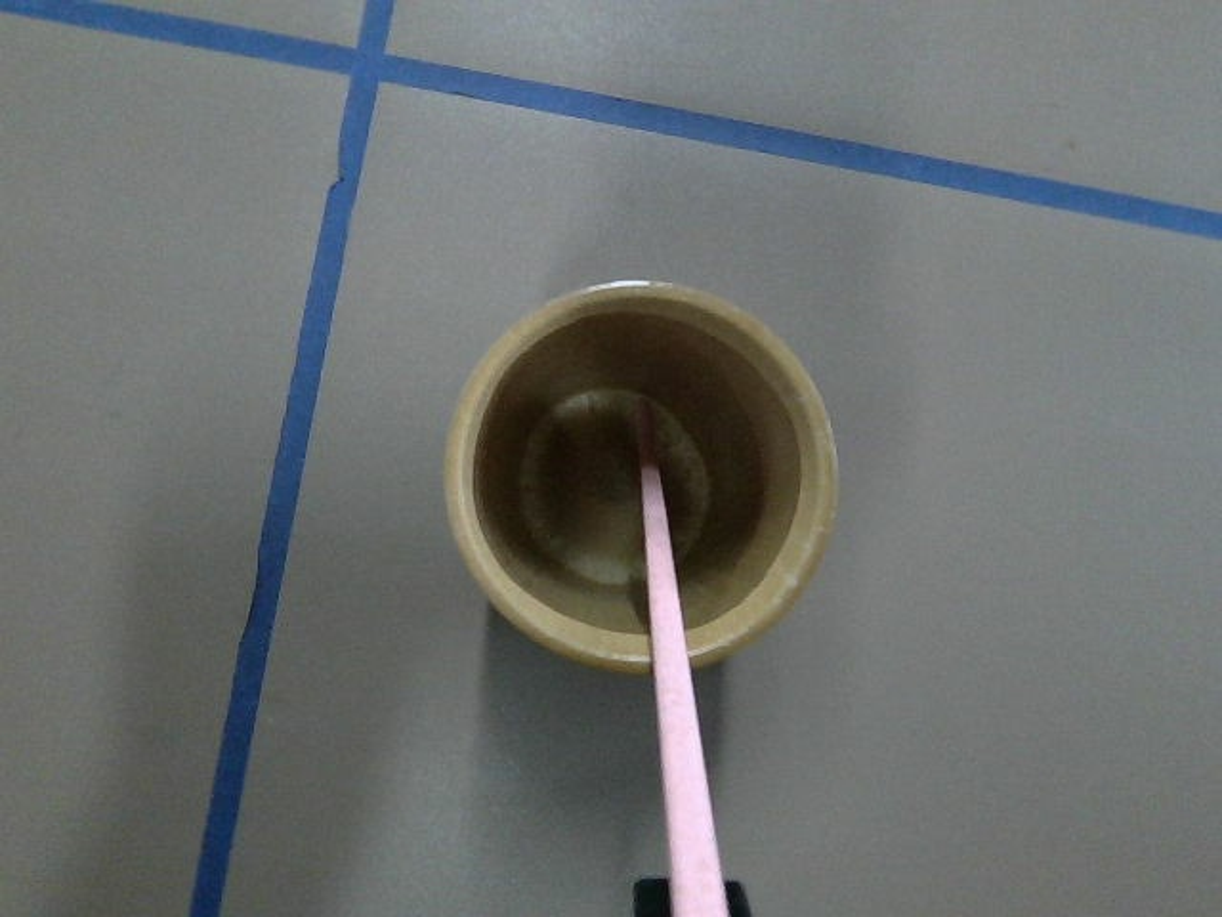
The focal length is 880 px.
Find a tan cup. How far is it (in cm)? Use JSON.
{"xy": [541, 457], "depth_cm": 29.3}
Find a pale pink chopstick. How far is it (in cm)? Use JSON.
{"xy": [680, 759], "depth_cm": 15.2}
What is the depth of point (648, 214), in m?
0.320
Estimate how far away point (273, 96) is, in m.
0.314
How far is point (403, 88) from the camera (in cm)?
31.7
